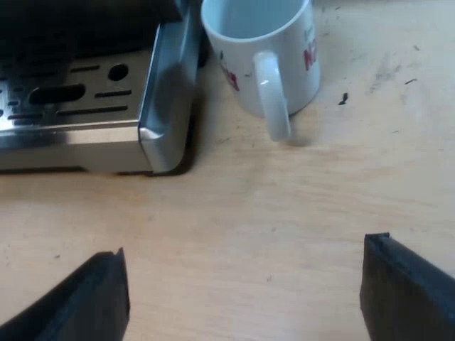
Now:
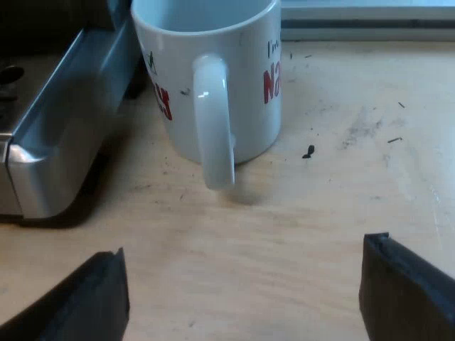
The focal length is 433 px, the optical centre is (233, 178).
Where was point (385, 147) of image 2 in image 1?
[403, 88]
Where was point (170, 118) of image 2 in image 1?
[237, 90]
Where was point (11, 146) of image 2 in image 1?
[140, 129]
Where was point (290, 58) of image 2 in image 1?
[322, 11]
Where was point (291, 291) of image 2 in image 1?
[336, 204]
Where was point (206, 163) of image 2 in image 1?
[270, 126]
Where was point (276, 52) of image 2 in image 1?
[311, 33]
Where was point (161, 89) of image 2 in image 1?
[229, 72]
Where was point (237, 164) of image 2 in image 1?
[290, 115]
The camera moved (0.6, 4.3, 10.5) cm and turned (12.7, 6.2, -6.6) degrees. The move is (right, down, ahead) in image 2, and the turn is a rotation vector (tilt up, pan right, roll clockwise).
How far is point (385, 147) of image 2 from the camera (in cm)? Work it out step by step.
Same point in image 1: (403, 88)
Lens distortion: small
Without the rotation = (403, 88) rotated by (-12.7, -6.2, 6.6) degrees = (352, 203)
Parallax in y = 203 - 147 = 56 px
Pixels from centre = 203 - 178 = 25 px
Depth = (focal length * move down - pixels from centre * move ahead) / parallax = (433 * 4.3 - 25 * 10.5) / 56 = (1861.9 - 262.5) / 56 = 1599.4 / 56 = 28.6 cm
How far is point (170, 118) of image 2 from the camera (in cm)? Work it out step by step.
Same point in image 1: (237, 90)
Lens distortion: small
Without the rotation = (237, 90) rotated by (-12.7, -6.2, 6.6) degrees = (195, 185)
Parallax in y = 185 - 118 = 67 px
Pixels from centre = 185 - 178 = 7 px
Depth = (focal length * move down - pixels from centre * move ahead) / parallax = (433 * 4.3 - 7 * 10.5) / 67 = (1861.9 - 73.5) / 67 = 1788.4 / 67 = 26.7 cm
